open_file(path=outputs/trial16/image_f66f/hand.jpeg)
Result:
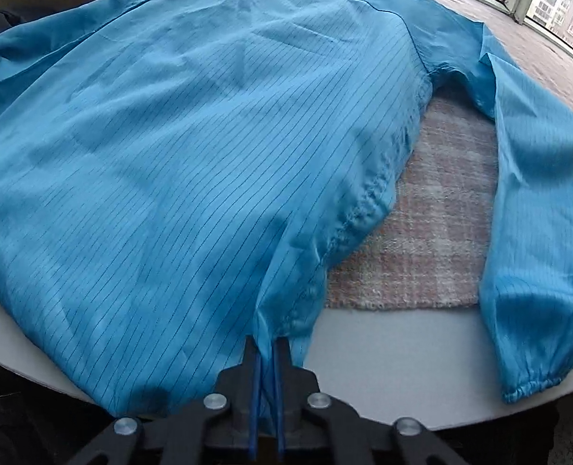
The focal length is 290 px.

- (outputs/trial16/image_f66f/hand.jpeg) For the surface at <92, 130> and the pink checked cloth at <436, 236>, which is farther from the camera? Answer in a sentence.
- The surface at <92, 130> is the more distant one.
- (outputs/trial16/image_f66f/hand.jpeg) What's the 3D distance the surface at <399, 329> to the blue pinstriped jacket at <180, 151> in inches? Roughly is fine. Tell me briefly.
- approx 6 inches
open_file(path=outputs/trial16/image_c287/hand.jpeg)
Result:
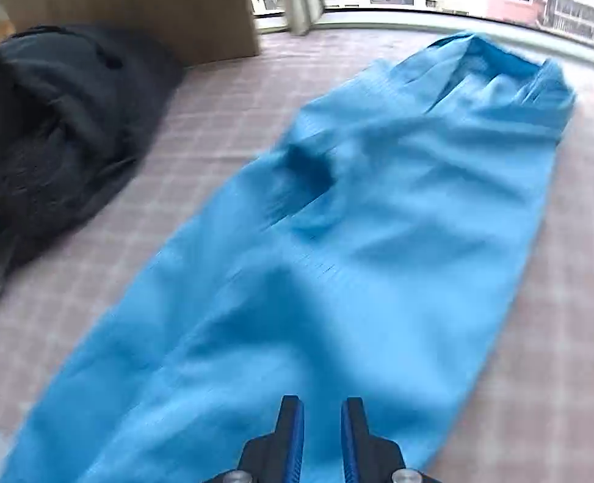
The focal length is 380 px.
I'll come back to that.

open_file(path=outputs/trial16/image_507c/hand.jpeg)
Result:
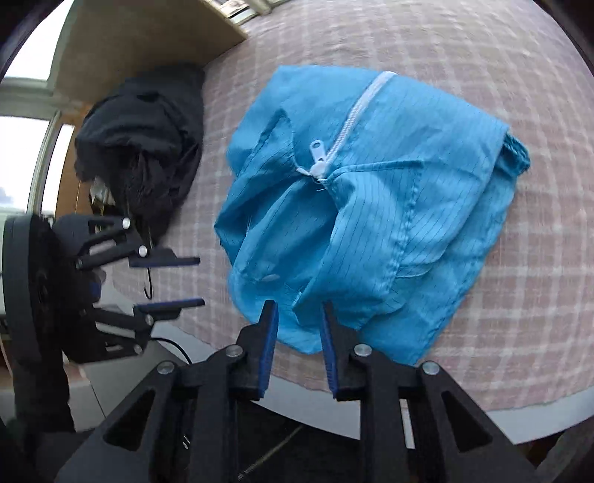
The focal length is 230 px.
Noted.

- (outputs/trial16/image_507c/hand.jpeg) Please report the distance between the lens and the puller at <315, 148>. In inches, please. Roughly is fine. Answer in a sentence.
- The camera is 7 inches from the puller at <315, 148>.
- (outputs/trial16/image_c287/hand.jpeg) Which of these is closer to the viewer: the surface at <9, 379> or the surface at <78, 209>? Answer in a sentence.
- I'd say the surface at <9, 379>.
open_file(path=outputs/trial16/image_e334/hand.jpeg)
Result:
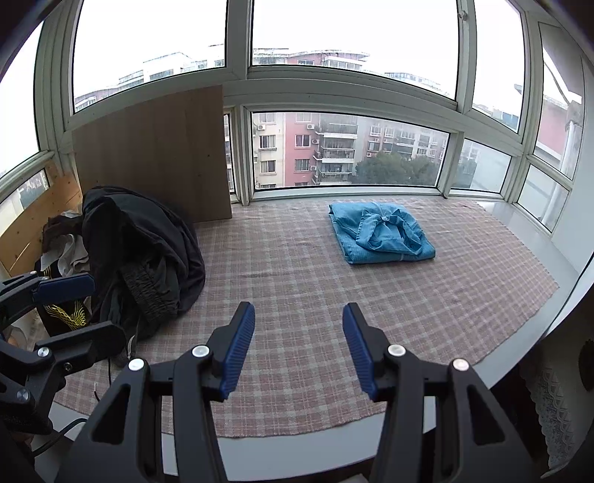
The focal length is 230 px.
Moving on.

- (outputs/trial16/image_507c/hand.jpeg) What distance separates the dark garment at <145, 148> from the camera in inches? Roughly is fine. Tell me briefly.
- Close to 11 inches.
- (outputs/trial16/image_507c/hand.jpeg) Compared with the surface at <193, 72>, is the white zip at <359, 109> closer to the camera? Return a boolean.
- True
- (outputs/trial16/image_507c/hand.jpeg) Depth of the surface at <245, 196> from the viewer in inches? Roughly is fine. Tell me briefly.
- Approximately 9 inches.
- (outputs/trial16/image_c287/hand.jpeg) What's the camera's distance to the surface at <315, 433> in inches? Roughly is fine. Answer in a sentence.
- It's 7 inches away.
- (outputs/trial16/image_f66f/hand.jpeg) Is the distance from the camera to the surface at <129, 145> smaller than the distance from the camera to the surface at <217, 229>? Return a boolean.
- False
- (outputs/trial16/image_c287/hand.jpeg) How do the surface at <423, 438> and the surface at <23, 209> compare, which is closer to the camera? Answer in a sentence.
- The nearer one is the surface at <423, 438>.
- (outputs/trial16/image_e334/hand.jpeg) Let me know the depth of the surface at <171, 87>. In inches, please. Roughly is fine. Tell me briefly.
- 18 inches from the camera.
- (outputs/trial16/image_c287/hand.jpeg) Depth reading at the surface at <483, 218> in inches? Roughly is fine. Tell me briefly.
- Roughly 10 inches from the viewpoint.
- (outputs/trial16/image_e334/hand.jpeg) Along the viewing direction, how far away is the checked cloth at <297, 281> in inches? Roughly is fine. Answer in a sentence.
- The camera is 19 inches from the checked cloth at <297, 281>.
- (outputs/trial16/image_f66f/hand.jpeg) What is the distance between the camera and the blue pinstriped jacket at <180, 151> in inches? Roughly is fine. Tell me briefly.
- About 6 inches.
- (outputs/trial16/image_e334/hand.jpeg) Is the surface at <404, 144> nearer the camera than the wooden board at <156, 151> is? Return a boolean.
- False
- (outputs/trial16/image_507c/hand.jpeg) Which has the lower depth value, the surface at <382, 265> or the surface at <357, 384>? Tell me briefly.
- Going with the surface at <357, 384>.
